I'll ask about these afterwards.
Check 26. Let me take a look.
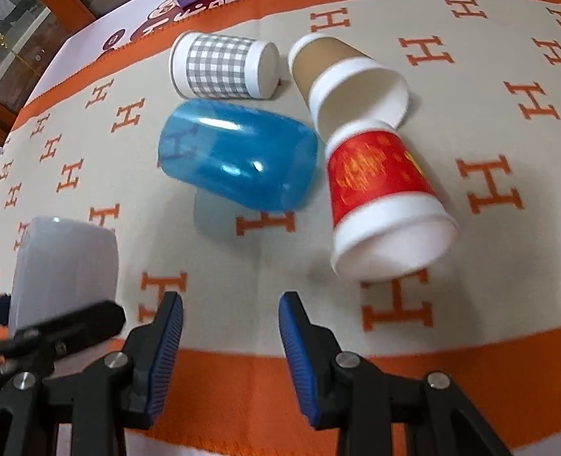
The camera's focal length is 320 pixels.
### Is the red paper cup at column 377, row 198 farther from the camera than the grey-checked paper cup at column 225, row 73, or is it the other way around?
The grey-checked paper cup

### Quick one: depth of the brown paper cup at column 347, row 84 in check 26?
7.1 inches

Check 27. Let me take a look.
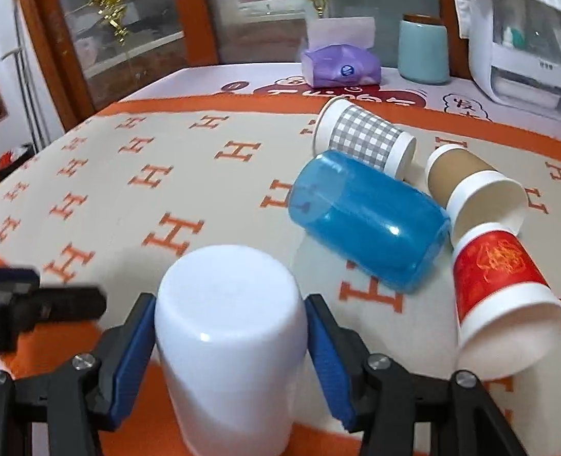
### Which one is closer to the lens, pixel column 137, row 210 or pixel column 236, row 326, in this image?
Pixel column 236, row 326

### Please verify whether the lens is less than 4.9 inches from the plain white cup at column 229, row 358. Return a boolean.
True

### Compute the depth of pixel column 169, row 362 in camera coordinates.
3.6 inches

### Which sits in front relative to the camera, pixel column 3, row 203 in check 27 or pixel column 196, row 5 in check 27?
Pixel column 3, row 203 in check 27

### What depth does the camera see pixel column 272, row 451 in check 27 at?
4.8 inches

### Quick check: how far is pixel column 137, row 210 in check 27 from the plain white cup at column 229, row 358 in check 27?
10.1 inches

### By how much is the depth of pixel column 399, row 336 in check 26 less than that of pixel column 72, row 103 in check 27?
35.2 inches

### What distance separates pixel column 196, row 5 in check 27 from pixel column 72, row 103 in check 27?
31.5 inches

